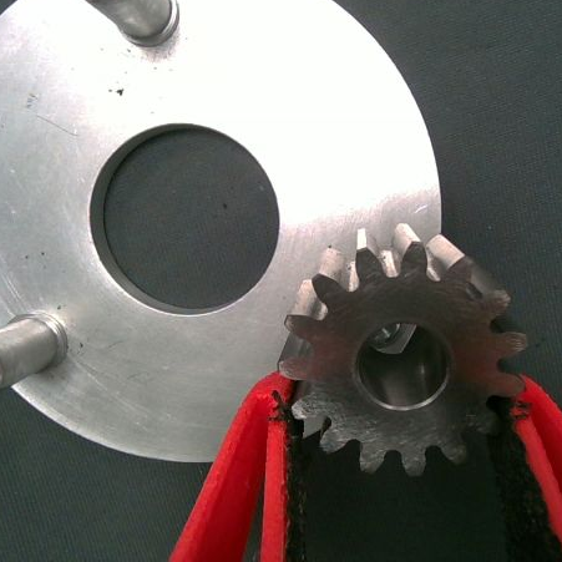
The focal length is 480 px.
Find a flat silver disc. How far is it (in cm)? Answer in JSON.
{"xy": [66, 202], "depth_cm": 12.6}
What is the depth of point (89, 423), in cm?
13.4
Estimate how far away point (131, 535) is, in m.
0.143
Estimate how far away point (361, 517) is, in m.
0.144
